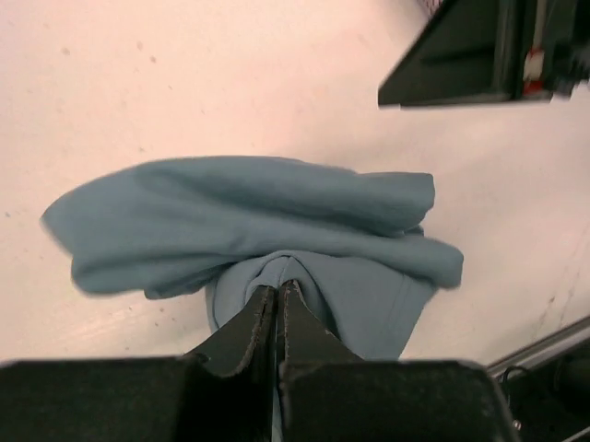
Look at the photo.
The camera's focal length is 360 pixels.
1. In this picture, how far from the camera is the cloth at pixel (249, 206) (cm)? Answer in a sentence.
From the lens, the cloth at pixel (249, 206) is about 21.1cm away.
2. In this picture, how far from the camera is the point at (336, 348) (cm)? Answer in a sentence.
From the lens, the point at (336, 348) is about 8.0cm away.
3. In this picture, how far from the camera is the point at (492, 173) (cm)? Answer in a sentence.
From the lens, the point at (492, 173) is about 43.7cm away.
4. In this picture, how far from the camera is the point at (510, 211) (cm)? Answer in a sentence.
From the lens, the point at (510, 211) is about 42.7cm away.
5. In this picture, how far from the camera is the point at (525, 380) (cm)? Answer in a sentence.
From the lens, the point at (525, 380) is about 37.1cm away.
6. In this picture, how far from the camera is the point at (339, 126) (cm)? Answer in a sentence.
From the lens, the point at (339, 126) is about 44.0cm away.
7. How far off is the point at (115, 128) from whoever took this picture (cm)? Answer in a sentence.
Judging by eye, the point at (115, 128) is 42.2cm from the camera.
8. what is distance of the point at (185, 201) to the camera
Report lengths in cm. Answer in a sentence.
Seen from the camera, the point at (185, 201) lies at a depth of 20.6cm.
